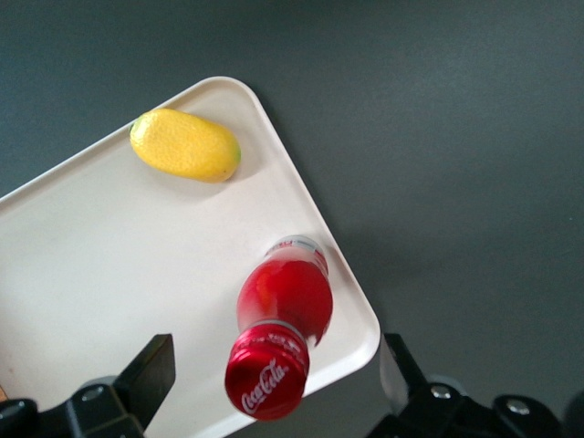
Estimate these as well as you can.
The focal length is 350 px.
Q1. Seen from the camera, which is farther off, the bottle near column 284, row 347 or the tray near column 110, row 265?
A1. tray

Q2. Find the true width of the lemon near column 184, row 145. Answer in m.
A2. 0.045

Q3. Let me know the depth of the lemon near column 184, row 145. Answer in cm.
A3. 25.2

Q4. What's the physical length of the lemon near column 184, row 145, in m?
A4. 0.083

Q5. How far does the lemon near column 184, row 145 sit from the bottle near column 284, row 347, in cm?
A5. 17.7

